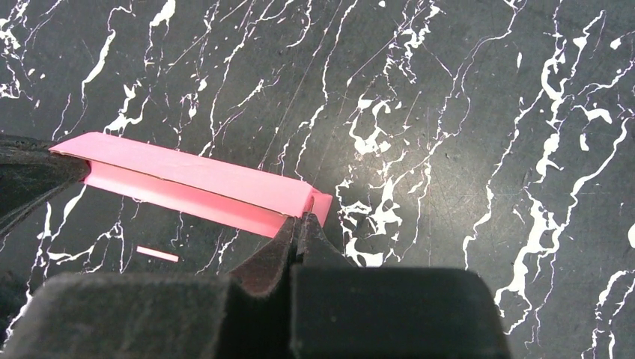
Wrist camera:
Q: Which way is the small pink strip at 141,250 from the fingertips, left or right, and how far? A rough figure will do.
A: left: 129 mm
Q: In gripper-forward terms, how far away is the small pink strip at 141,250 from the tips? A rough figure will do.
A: roughly 41 mm
